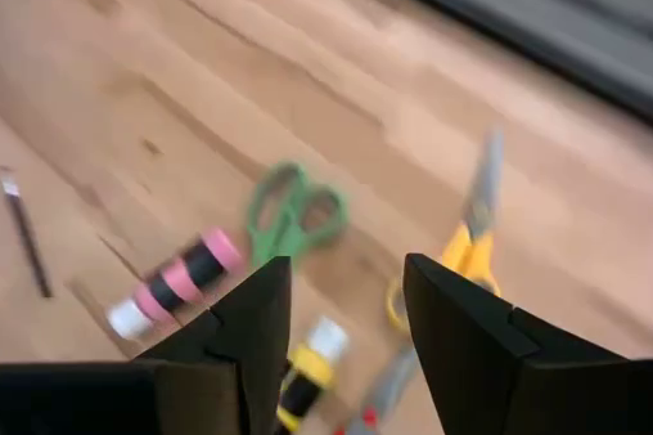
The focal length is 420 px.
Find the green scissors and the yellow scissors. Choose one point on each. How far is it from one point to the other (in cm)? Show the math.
Green scissors: at (286, 240), depth ≈ 32.2 cm
Yellow scissors: at (465, 256), depth ≈ 30.4 cm
Difference in the image plane ≈ 13.3 cm
Depth difference = 32.2 - 30.4 = 1.8 cm
Distance = sqrt(difference in the image plane^2 + depth difference^2) = sqrt(13.3^2 + 1.8^2) = 13.4 cm
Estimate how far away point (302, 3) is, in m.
0.422
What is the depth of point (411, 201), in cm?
33.3
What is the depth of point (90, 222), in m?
0.354
